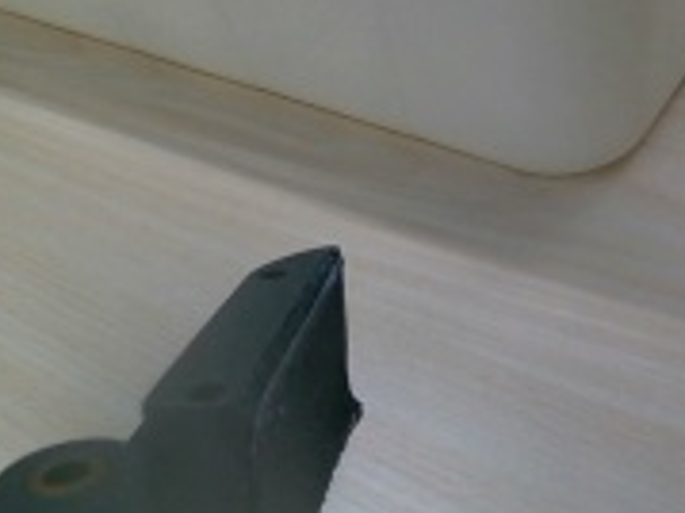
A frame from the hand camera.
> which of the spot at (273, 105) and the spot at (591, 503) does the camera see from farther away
the spot at (273, 105)
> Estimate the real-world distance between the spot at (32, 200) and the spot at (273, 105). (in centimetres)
Around 7.1cm.
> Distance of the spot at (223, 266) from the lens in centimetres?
Depth: 21.5cm.
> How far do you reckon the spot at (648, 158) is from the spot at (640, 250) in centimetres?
Best guess: 3.3cm.
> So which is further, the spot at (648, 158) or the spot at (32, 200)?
The spot at (32, 200) is further away.
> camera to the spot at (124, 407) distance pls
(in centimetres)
I'd say 19.1cm.
